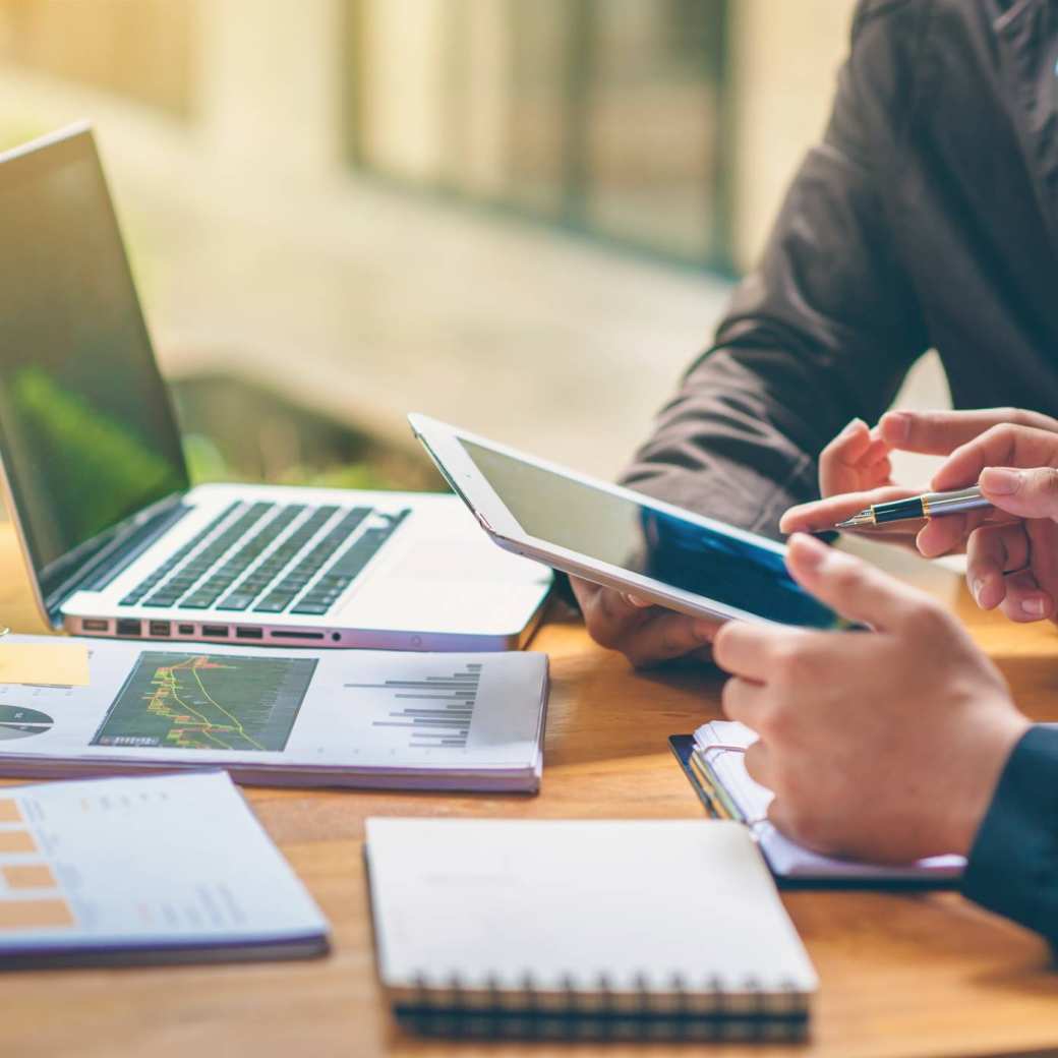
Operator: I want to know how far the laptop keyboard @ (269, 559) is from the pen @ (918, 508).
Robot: My estimate is 30.8 cm.
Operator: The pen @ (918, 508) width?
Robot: 1.0 cm wide.
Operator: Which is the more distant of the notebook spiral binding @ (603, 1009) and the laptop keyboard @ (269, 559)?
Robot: That would be the laptop keyboard.
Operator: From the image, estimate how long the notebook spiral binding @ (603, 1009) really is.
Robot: Looks like 13.3 cm.
